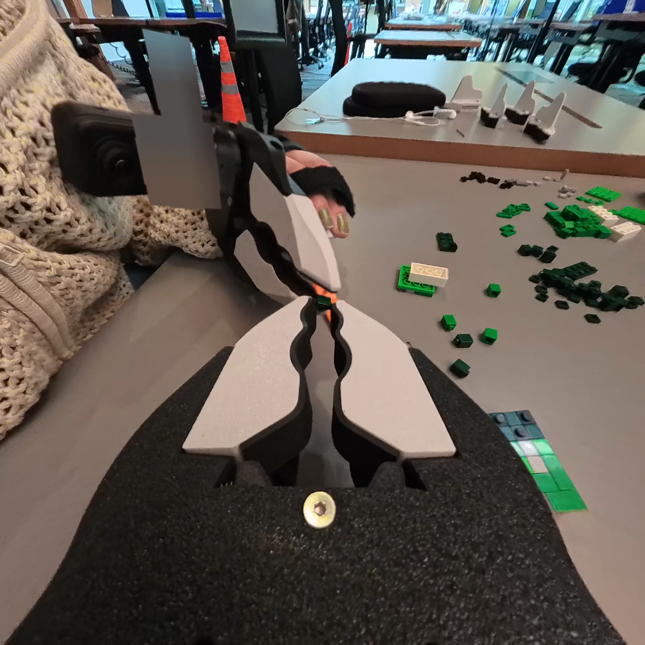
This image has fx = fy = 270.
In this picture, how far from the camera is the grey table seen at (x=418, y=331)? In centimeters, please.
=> 22.0 cm
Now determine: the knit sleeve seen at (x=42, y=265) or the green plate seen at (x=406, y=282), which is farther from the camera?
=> the green plate
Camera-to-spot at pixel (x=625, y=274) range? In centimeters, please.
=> 26.8 cm
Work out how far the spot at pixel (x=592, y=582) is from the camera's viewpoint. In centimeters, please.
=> 12.3 cm
